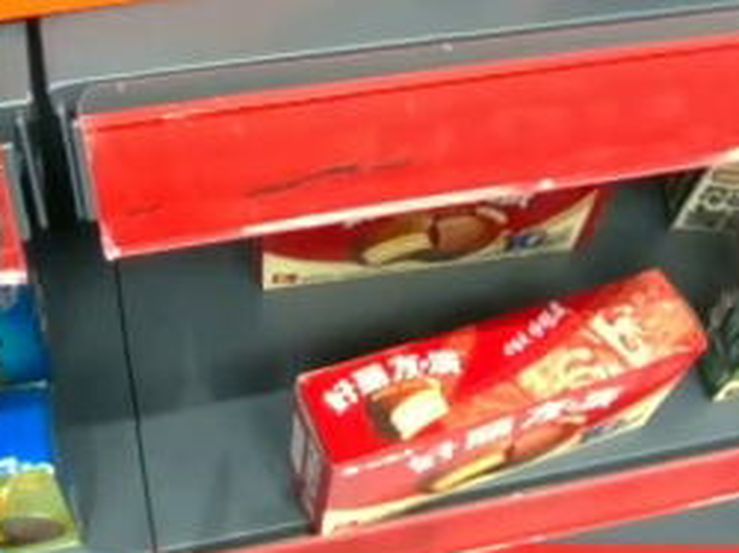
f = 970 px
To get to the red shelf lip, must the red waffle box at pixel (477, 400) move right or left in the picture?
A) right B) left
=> B)
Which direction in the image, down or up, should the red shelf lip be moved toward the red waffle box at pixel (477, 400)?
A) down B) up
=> A)
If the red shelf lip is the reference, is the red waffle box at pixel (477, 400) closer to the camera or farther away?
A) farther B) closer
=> A)
